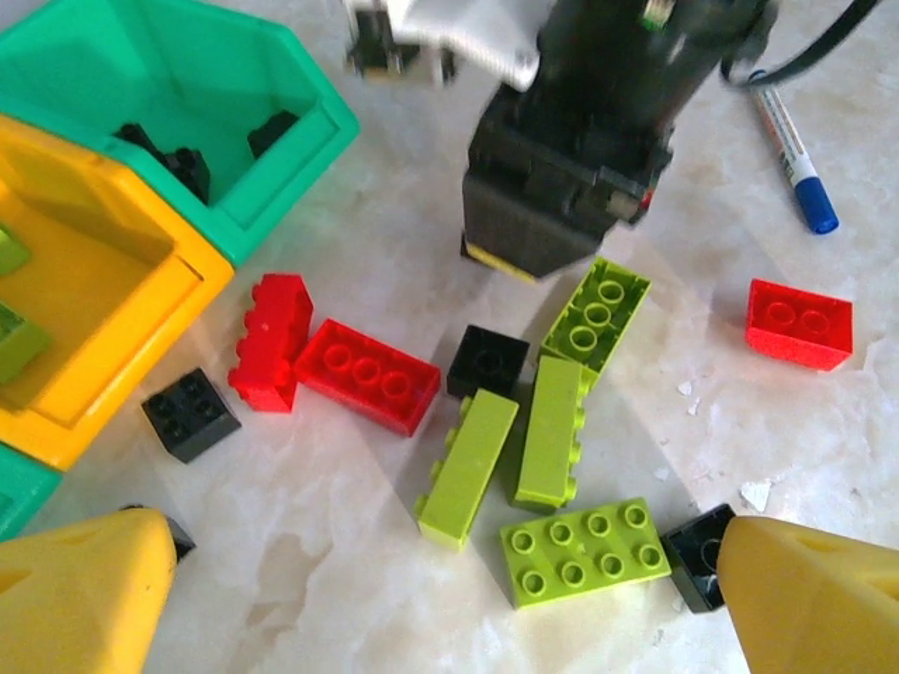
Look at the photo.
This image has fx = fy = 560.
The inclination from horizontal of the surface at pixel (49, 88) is 88 deg.
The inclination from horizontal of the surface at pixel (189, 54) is 88 deg.
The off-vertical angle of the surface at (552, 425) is 89 deg.
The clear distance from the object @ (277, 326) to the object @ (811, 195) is 11.2 inches.
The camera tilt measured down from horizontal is 61 deg.
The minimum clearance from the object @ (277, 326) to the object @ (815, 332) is 8.5 inches.
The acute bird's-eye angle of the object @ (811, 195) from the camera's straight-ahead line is 1 deg.
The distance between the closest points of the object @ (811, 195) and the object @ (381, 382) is 9.3 inches.
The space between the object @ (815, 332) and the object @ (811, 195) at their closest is 2.4 inches.
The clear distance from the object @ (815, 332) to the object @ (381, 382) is 5.9 inches.
